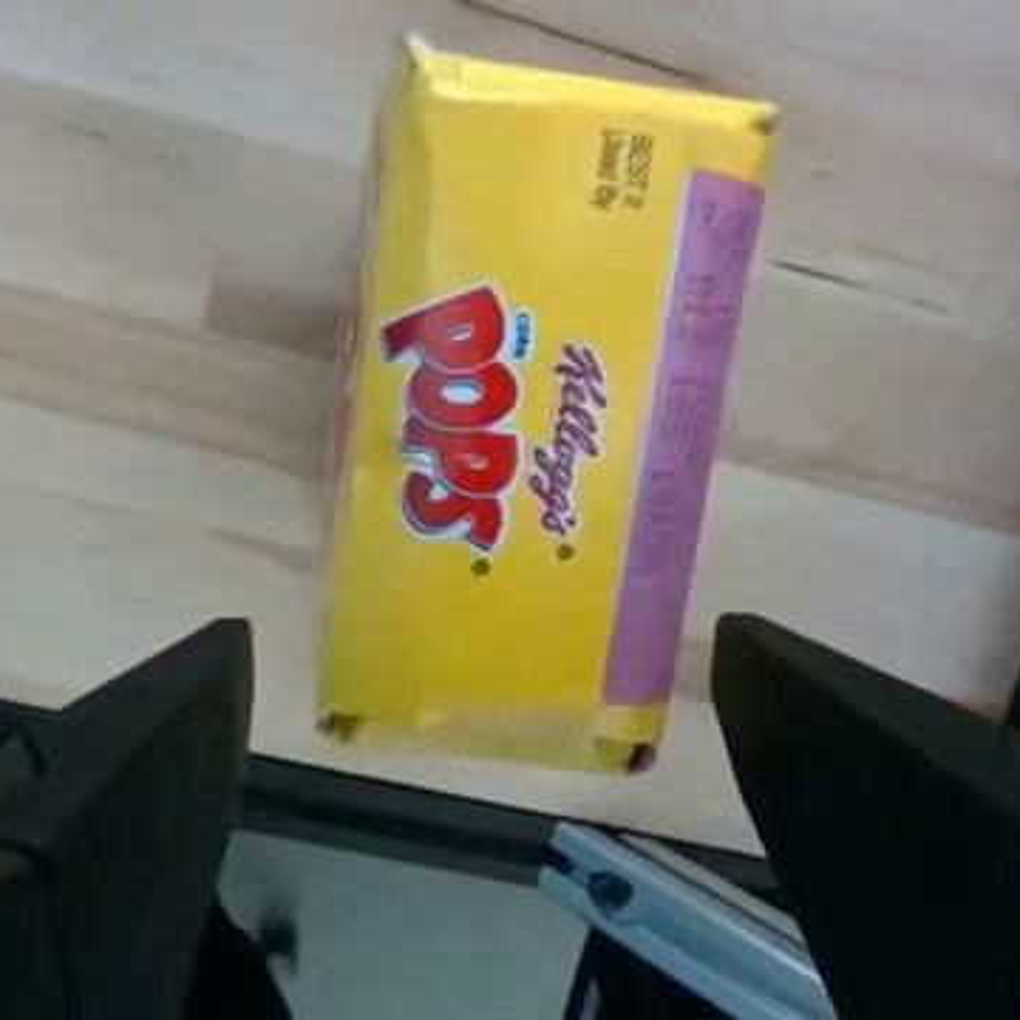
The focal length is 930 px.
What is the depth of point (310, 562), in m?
0.223
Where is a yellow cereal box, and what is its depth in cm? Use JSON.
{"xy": [568, 188], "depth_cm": 9.0}
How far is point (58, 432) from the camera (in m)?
0.213
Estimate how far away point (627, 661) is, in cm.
10.0
